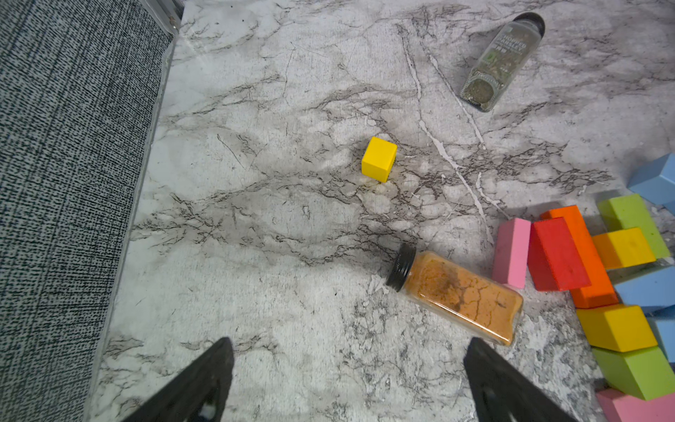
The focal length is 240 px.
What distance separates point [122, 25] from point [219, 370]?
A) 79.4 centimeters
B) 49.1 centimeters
B
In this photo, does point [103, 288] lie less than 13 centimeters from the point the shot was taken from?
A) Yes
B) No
B
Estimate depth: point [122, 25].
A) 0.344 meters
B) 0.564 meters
A
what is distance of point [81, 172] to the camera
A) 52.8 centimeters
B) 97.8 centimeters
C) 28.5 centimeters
C
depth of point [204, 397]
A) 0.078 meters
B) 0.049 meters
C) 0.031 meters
A
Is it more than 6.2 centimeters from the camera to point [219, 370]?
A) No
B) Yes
B
